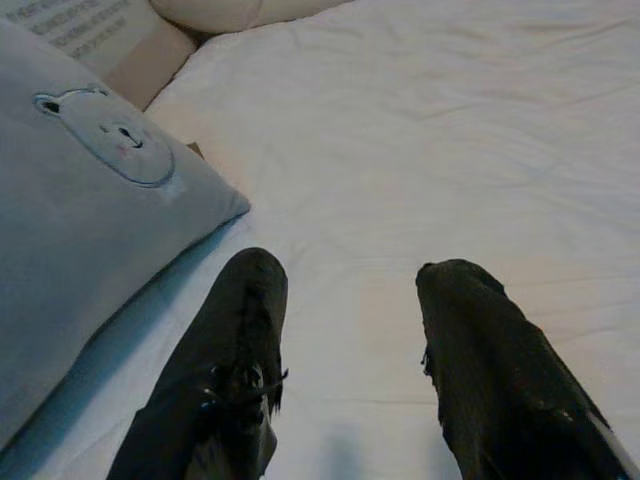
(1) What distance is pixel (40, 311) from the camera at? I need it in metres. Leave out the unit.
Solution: 0.217
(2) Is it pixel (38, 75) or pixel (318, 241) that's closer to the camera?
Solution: pixel (38, 75)
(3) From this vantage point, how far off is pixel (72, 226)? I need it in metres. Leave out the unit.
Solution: 0.231
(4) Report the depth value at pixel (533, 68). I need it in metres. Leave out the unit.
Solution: 0.481
